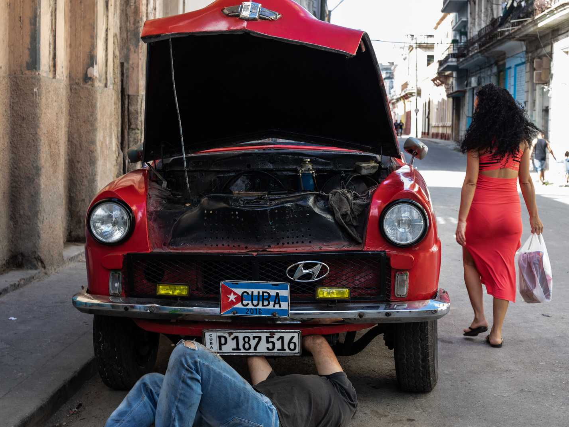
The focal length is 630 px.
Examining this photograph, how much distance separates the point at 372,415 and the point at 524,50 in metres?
24.6

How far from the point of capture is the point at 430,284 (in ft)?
10.3

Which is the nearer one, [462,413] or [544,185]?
[462,413]

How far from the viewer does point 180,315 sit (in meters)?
2.97

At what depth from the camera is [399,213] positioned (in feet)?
10.3

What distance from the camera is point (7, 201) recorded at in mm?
5710

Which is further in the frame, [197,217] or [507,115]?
[507,115]

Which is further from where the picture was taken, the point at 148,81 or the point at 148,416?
the point at 148,81

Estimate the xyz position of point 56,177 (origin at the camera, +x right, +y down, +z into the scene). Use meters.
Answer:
(-2.22, -0.35, 6.13)

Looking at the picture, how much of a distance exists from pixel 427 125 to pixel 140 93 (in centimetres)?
5084

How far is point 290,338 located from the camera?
2.96 metres

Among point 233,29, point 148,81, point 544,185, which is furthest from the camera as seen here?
point 544,185

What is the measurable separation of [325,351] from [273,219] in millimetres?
714

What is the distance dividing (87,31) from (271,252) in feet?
17.4

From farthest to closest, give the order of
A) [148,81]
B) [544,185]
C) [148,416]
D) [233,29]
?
[544,185]
[148,81]
[233,29]
[148,416]

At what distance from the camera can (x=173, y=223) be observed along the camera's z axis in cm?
331

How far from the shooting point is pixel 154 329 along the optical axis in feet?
10.4

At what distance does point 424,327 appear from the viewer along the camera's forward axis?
3.24 meters

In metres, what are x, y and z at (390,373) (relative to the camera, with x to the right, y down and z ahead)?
(0.64, 0.97, 3.82)

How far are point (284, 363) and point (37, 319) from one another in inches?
73.4

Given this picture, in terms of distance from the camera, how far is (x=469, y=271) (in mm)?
4479

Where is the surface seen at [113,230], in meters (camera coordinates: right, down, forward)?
(-0.87, 0.09, 3.23)

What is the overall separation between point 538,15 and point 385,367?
20.0 meters
